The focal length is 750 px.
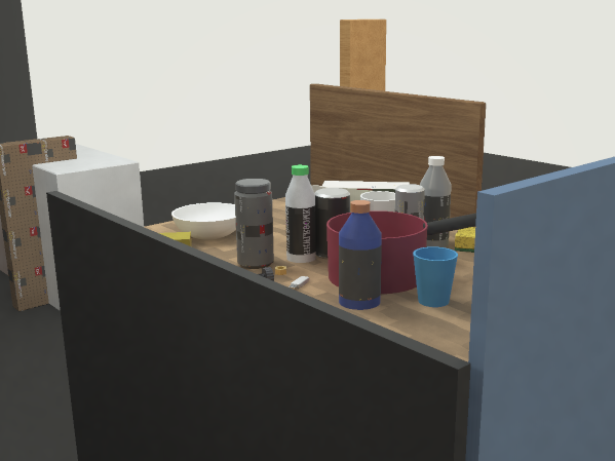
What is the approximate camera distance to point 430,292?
1.142m

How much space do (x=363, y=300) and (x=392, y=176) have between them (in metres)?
1.685

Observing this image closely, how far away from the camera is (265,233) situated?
131.8 cm

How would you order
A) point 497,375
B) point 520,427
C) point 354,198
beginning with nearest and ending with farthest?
point 497,375 < point 520,427 < point 354,198

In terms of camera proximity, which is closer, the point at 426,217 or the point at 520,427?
the point at 520,427

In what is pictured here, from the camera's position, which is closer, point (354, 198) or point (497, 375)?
point (497, 375)

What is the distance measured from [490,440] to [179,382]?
56.5 centimetres

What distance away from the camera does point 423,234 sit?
1.221 metres

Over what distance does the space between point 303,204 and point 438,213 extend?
271mm

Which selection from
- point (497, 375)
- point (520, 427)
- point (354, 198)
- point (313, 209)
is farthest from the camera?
point (354, 198)

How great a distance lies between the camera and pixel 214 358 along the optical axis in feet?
3.593

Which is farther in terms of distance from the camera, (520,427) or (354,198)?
(354,198)

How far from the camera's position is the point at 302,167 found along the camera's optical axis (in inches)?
52.39

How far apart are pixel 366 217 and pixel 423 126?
1.566 meters

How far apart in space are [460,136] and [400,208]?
48.98 inches

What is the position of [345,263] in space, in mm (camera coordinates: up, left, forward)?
(-50, -58, 1136)

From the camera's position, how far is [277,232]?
1.551m

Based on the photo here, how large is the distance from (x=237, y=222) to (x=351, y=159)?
5.463 feet

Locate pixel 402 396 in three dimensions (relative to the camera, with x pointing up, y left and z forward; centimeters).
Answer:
(-17.8, -10.2, 79.8)

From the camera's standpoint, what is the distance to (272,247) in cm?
134.3

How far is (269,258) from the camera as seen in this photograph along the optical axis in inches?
52.64

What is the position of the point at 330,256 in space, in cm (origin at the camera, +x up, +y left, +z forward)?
(-4.3, -3.8, 125.3)

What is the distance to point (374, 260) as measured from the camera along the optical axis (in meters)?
1.131
